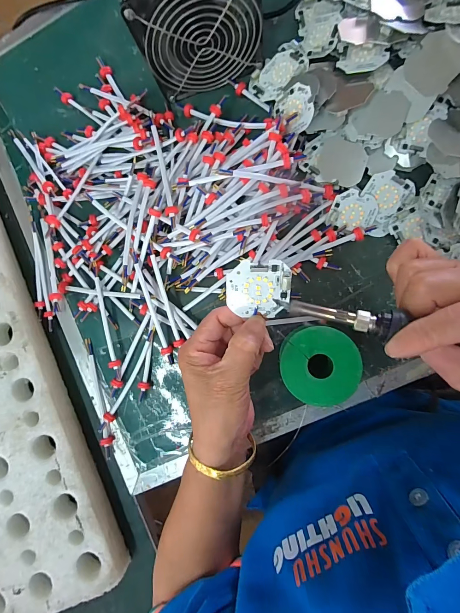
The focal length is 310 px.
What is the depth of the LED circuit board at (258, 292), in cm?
23.1
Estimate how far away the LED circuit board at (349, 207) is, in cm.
32.0
